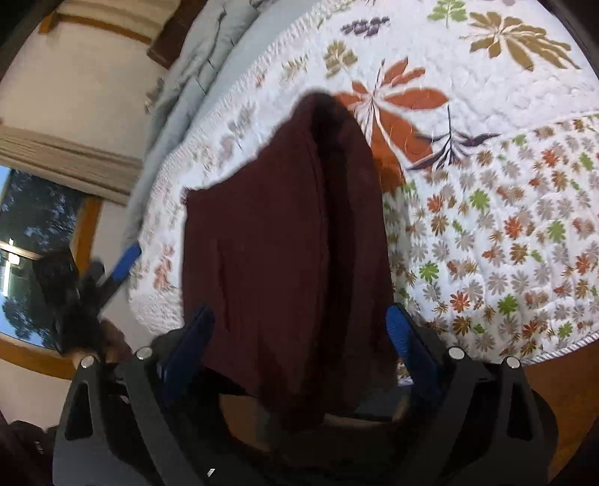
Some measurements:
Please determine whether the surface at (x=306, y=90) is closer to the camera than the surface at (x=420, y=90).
No
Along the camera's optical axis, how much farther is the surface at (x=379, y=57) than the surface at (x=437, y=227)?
Around 0.057 m
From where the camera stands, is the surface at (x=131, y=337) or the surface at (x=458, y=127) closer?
The surface at (x=458, y=127)
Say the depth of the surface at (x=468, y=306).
Around 0.109 m
